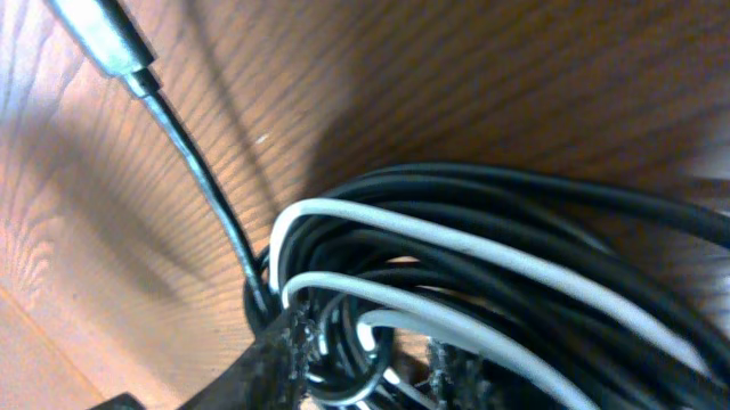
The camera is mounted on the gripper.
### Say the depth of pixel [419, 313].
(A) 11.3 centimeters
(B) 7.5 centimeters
B

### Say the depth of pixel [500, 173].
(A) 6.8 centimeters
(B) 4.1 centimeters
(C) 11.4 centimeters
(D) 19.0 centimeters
A

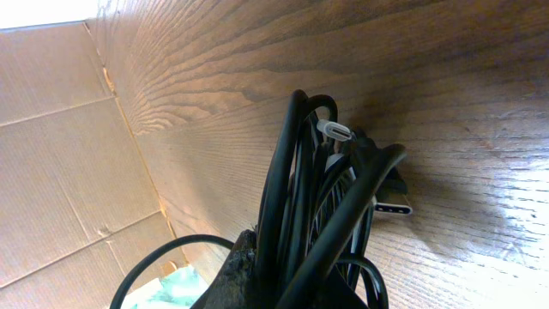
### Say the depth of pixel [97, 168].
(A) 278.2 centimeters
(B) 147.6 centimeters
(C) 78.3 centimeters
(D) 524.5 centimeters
C

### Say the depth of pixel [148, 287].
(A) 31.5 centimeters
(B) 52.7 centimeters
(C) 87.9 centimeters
C

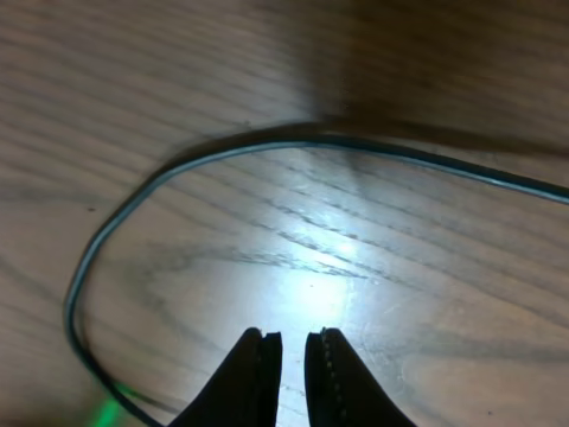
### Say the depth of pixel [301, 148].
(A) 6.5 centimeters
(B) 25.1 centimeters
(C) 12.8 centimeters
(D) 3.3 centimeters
C

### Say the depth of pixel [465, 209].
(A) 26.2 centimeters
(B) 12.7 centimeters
B

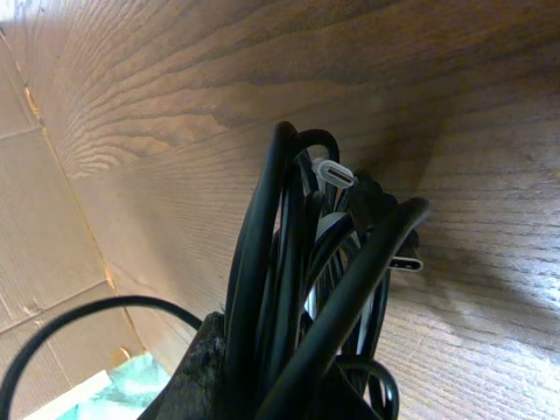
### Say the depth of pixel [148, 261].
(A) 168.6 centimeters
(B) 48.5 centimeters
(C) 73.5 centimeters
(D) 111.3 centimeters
B

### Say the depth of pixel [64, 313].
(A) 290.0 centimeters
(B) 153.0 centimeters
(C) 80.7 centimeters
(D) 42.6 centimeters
C

